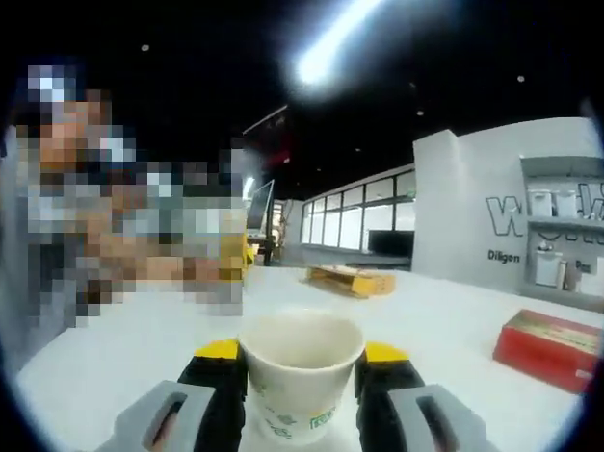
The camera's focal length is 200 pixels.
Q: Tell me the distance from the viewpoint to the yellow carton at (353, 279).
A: It's about 0.48 m away.
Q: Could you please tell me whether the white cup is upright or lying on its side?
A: The white cup is upright.
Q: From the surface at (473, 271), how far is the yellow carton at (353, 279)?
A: Estimated: 2.43 m.
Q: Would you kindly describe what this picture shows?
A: A gripper with yellow tips is around a white cup with a small printed design at a white table, with a red box and a yellow object nearby, a pixelated area on the left, and a room with white walls and a dark ceiling behind.
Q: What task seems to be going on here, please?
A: The gripper seems to be picking up or placing a cup on the table.
